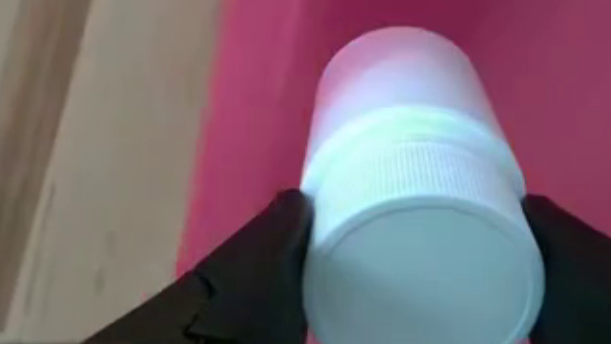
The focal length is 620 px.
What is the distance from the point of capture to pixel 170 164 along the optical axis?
0.623ft

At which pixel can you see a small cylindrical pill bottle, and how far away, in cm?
(417, 241), 8.4 cm

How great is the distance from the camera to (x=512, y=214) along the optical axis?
84 millimetres

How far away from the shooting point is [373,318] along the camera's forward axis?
0.296 feet

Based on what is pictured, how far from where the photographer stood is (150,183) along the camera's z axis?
19.3cm

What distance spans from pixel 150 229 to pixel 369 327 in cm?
12.3

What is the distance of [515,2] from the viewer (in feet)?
0.527

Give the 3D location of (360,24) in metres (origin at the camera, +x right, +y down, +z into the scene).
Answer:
(0.015, -0.040, 0.167)

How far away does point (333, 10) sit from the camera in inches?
6.52

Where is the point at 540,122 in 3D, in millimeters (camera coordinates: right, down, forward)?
(68, -14, 174)

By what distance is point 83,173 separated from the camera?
0.193m

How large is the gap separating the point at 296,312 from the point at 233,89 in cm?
10.0

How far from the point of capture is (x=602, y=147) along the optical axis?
176 millimetres

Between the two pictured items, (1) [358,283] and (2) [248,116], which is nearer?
(1) [358,283]

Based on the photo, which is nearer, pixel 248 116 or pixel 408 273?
pixel 408 273

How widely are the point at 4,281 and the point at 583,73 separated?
190mm

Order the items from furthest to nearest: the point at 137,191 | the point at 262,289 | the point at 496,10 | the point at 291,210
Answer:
1. the point at 137,191
2. the point at 496,10
3. the point at 291,210
4. the point at 262,289
